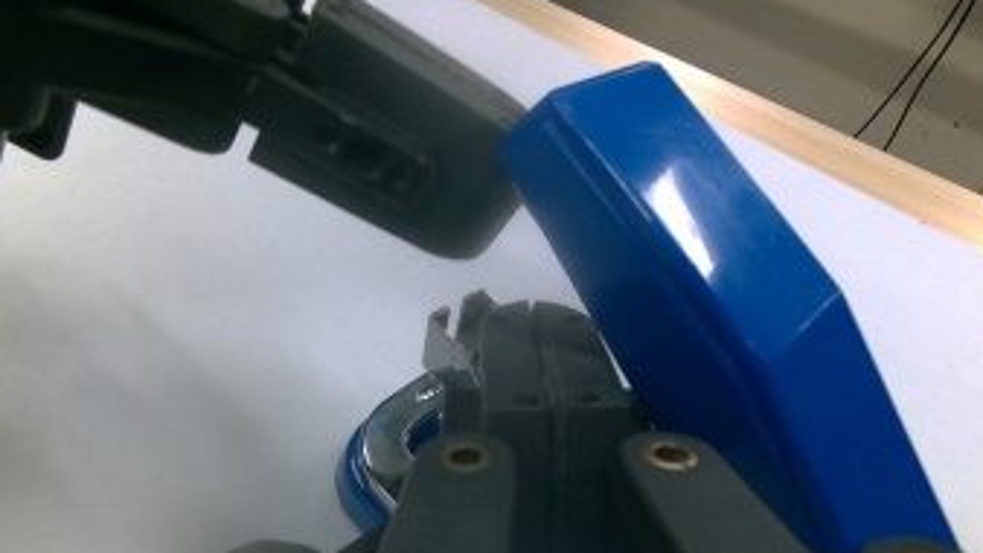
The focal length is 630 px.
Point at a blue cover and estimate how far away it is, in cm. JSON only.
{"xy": [719, 318], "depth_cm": 6.8}
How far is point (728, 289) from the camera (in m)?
0.07
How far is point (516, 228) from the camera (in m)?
0.21
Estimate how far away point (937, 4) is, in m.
1.03
